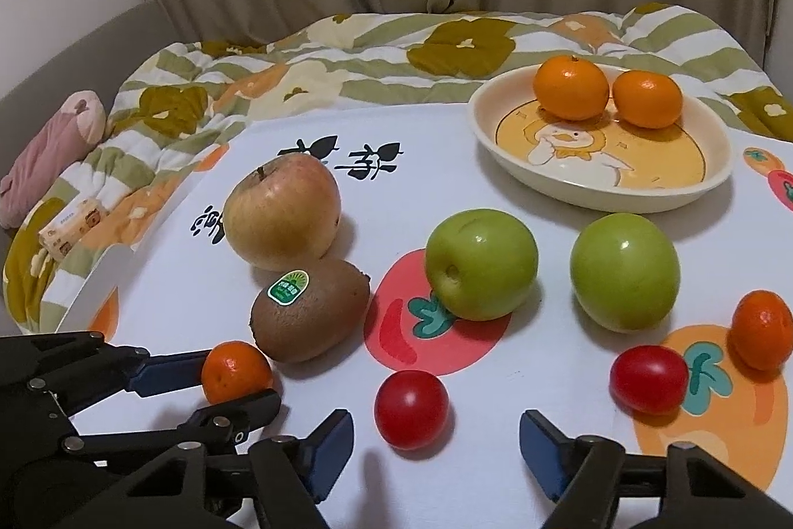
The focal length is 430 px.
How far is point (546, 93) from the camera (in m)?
0.285
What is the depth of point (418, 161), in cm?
30.5
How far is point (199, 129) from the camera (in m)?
0.867
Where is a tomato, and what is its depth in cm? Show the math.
Location: (411, 410)
Edges: (405, 370), (418, 449)
Size in the image = √((418 − 405)² + (449 − 370)²) = 80 px
Physical size ≈ 3.3 cm
Depth = focal length × physical size ÷ size in the image = 430 × 3.3 ÷ 80 = 17.7 cm
